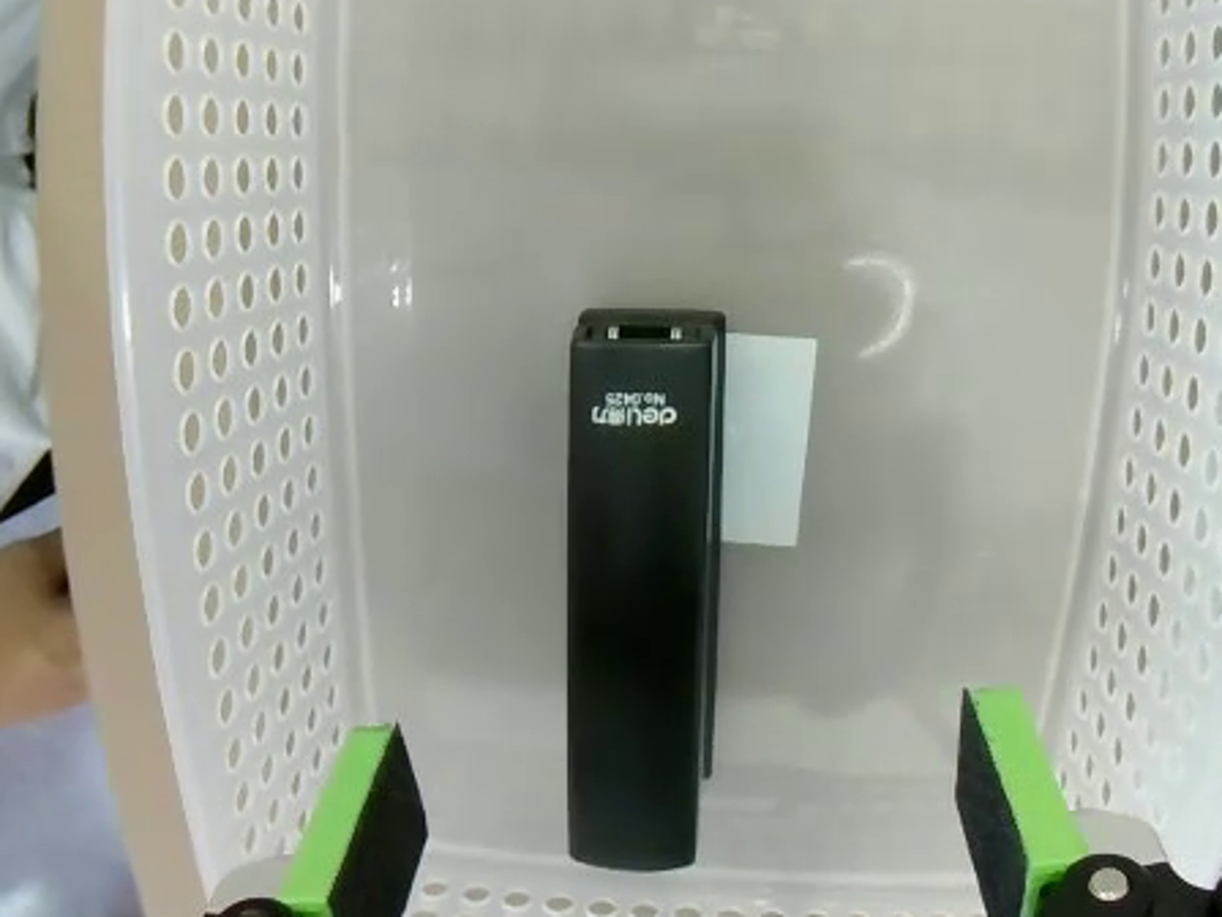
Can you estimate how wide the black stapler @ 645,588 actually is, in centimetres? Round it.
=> roughly 3 centimetres
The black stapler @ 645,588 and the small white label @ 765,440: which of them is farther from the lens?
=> The small white label is the more distant one.
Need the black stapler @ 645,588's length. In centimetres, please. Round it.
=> 12 centimetres end to end.
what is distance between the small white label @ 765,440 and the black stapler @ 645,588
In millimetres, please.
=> It comes to 54 millimetres.
